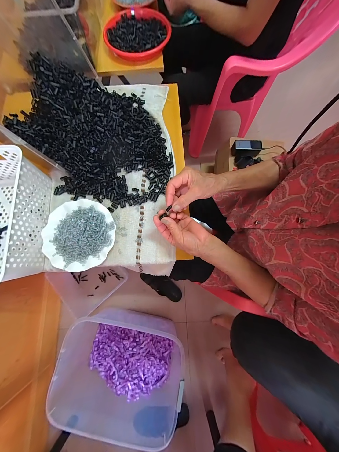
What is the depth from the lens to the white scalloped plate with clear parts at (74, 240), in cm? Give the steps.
Opposite edges: (41, 234), (115, 234)
True size parallel to the image plane ≈ 18.8 cm
Size in pixels = 115 - 41 = 74 px
Focal length ≈ 150 px
Depth = focal length × true size / size in pixels = 150 × 18.8 / 74 = 38.1 cm
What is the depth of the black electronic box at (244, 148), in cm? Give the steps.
Opposite edges: (231, 147), (262, 148)
True size parallel to the image plane ≈ 15.5 cm
Size in pixels = √((262 - 231)² + (148 - 147)²) = 31 px
Depth = focal length × true size / size in pixels = 150 × 15.5 / 31 = 75.0 cm
